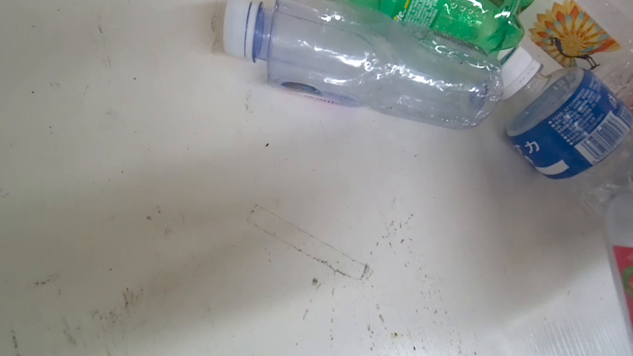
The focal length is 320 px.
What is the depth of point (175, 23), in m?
0.219
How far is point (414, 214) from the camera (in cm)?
23.0
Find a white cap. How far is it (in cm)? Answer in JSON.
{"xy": [239, 24], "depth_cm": 18.6}
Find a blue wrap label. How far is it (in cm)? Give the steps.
Pixel: (576, 136)
Opposite edges: (557, 110), (600, 160)
Size in pixels = √((600 − 557)² + (160 − 110)²) = 66 px
True size ≈ 4.3 cm
Distance = focal length × true size ÷ size in pixels = 320 × 4.3 ÷ 66 = 20.8 cm
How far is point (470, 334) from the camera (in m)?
0.222
